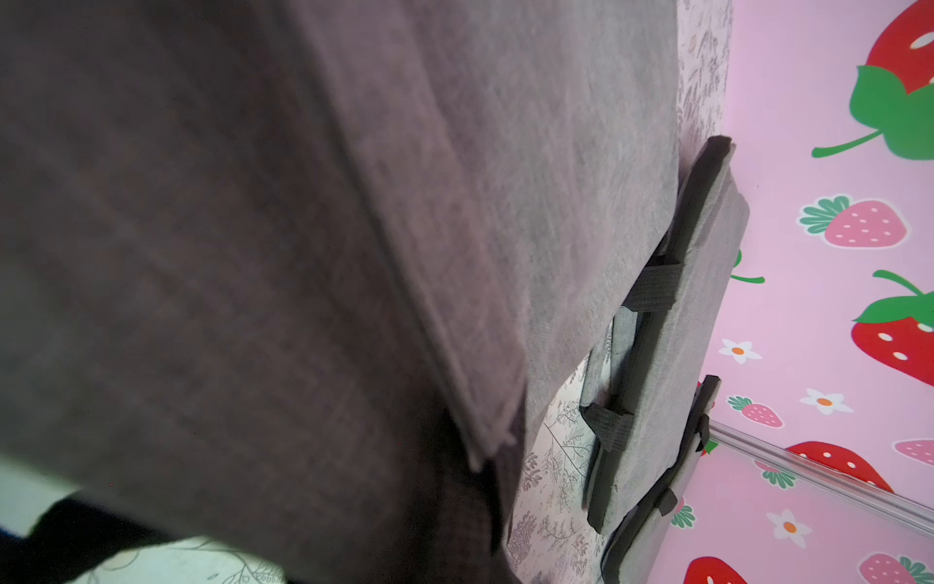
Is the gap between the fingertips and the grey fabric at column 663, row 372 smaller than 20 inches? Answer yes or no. Yes
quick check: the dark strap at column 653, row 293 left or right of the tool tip Right
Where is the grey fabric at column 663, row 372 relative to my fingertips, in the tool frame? 20.5 centimetres right, 11.5 centimetres down and 19.6 centimetres forward
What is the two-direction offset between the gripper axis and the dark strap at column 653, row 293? 17.4 centimetres right and 3.4 centimetres down
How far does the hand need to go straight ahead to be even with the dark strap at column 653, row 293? 19.6 centimetres
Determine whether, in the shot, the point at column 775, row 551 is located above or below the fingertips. Below
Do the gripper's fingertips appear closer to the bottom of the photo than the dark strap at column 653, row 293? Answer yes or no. Yes
